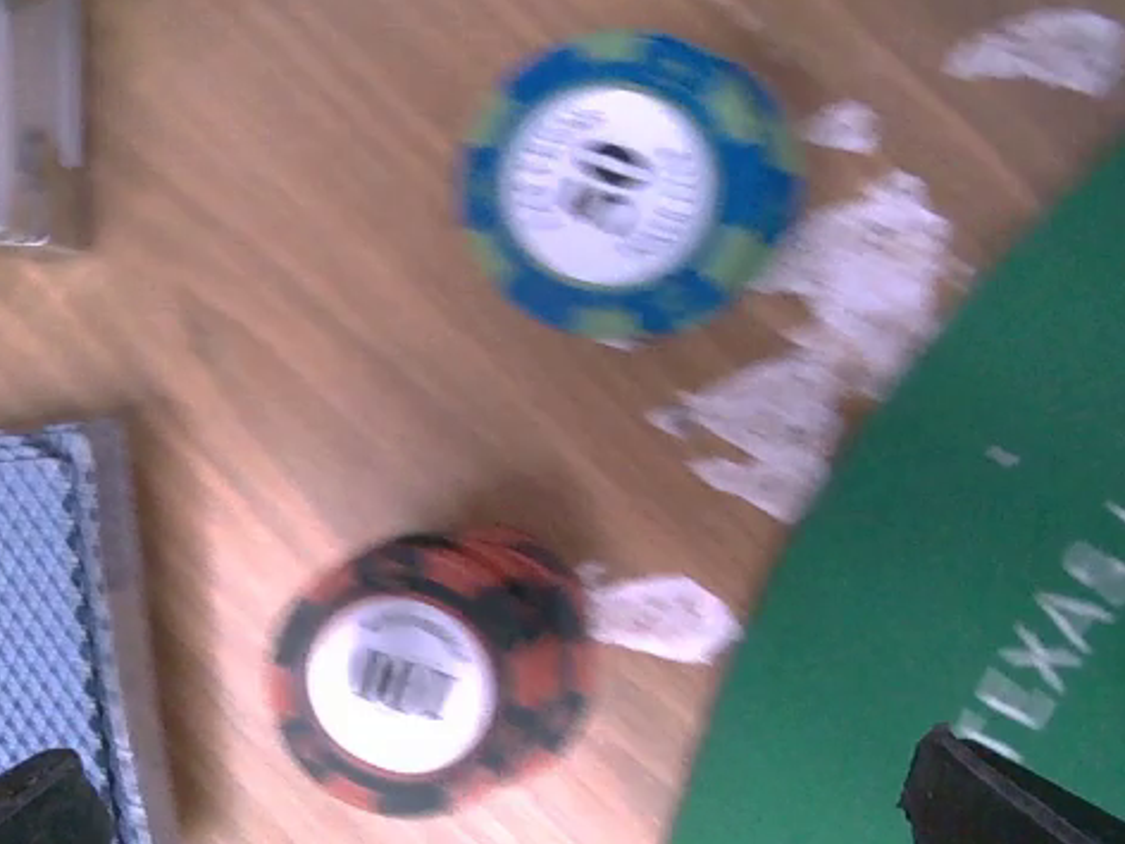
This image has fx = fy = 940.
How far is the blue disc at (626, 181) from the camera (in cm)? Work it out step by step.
Real span ≈ 4.1 cm
Edge pixels: (530, 314), (717, 58)
Span in pixels = √((717 − 530)² + (314 − 58)²) = 317 px
Distance = focal length × real span ÷ span in pixels = 940 × 4.1 ÷ 317 = 12.2 cm
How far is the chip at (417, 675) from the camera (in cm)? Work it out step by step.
Real span ≈ 4.7 cm
Edge pixels: (272, 691), (585, 657)
Span in pixels = √((585 − 272)² + (691 − 657)²) = 315 px
Distance = focal length × real span ÷ span in pixels = 940 × 4.7 ÷ 315 = 14.0 cm
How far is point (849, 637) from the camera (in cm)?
16.5
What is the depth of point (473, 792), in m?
0.136
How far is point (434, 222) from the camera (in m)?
0.170
